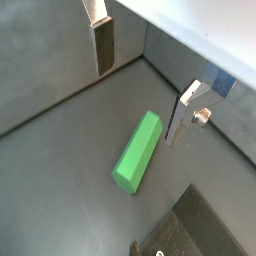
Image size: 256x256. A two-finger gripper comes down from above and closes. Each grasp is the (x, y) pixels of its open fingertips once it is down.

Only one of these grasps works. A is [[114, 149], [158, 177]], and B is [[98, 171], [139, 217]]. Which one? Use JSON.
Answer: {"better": "A", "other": "slips"}

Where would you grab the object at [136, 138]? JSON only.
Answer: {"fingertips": [[123, 144], [156, 166]]}

